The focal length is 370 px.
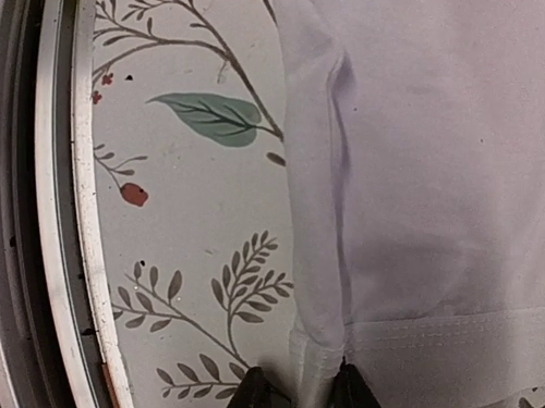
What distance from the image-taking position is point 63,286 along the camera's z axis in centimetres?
11.5

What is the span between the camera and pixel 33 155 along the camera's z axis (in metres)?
0.12

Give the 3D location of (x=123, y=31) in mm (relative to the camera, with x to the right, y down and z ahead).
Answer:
(-50, -57, 108)

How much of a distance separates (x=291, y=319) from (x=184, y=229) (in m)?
0.04

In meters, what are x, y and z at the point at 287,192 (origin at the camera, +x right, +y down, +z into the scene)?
(0.004, -0.003, 0.104)

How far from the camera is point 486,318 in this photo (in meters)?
0.10

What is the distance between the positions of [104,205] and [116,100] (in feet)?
0.10

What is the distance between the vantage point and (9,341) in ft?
0.32

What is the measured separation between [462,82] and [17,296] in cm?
16.9

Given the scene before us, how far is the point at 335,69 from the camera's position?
10.1 centimetres

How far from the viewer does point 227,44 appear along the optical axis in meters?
0.11

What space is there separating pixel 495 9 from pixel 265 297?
0.416 ft

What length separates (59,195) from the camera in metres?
0.12

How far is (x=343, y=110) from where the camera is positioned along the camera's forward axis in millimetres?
102

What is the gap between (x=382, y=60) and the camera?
10.3cm

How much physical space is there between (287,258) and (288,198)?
0.02 metres

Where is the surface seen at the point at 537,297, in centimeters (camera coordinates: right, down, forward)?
(8.6, 3.2, 9.7)

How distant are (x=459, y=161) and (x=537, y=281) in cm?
4.9
